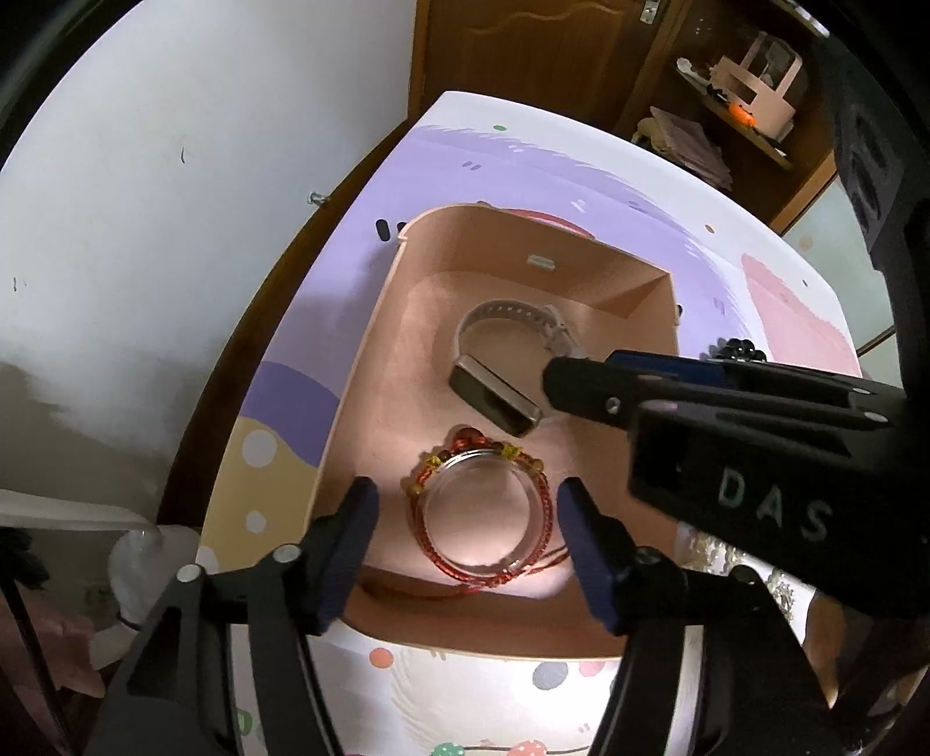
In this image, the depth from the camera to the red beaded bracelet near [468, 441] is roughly 15.2 centimeters.
